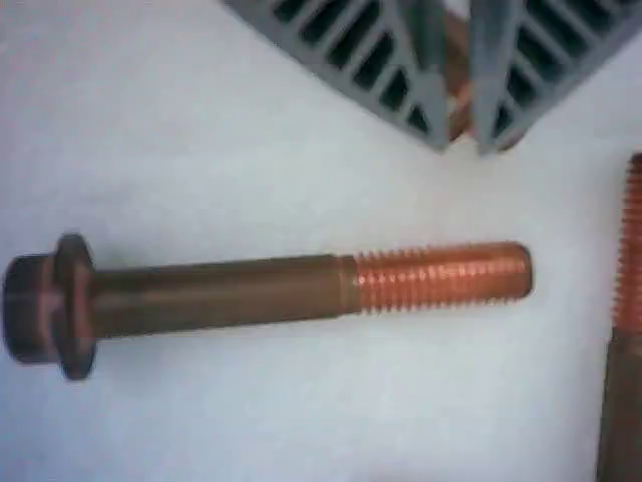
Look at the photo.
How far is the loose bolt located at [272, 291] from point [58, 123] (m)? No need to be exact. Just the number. 0.11
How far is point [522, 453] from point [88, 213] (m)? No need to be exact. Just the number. 0.17
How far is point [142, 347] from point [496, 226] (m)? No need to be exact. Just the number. 0.13
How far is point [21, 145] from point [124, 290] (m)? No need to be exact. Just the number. 0.08
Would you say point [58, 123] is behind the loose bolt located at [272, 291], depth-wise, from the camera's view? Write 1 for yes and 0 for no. 1
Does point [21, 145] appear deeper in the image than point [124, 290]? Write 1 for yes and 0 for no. 1
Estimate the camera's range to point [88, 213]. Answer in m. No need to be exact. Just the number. 0.17
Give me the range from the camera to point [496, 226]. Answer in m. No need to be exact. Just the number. 0.16
